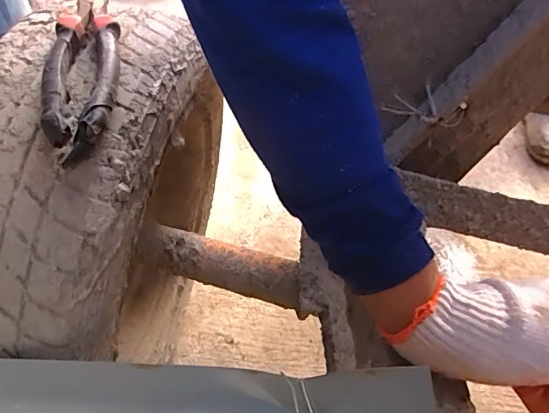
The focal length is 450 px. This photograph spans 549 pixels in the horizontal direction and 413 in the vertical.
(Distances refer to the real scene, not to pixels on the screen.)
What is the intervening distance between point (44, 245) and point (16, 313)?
2.32 inches

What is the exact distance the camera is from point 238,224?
1.077 meters

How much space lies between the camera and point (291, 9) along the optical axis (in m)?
0.276

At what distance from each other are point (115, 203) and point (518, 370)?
0.955 feet

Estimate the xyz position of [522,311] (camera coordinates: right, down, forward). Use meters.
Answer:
(0.149, 0.066, 0.314)

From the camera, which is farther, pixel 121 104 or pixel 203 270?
pixel 203 270

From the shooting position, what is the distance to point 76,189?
0.321 m

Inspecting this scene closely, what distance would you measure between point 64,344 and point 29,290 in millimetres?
52

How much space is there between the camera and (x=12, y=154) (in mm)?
320

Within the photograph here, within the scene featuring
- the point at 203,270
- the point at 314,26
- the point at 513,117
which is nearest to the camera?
the point at 314,26

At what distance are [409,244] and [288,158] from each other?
3.79 inches

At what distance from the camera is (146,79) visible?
1.241ft

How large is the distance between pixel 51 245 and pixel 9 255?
0.112ft

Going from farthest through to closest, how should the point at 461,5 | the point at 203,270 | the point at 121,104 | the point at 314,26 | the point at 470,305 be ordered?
the point at 203,270
the point at 461,5
the point at 121,104
the point at 470,305
the point at 314,26

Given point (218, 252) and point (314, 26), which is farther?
point (218, 252)

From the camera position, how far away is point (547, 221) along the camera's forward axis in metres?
0.440

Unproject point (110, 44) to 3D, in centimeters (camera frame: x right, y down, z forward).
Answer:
(-13.8, -13.5, 35.8)

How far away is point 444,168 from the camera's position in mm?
492

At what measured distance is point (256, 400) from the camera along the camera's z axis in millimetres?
291

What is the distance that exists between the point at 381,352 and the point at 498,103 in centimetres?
23.2

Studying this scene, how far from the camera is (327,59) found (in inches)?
11.70

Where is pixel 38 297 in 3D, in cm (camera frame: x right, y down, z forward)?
(-18.0, 6.9, 30.9)

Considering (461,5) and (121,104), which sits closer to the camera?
(121,104)
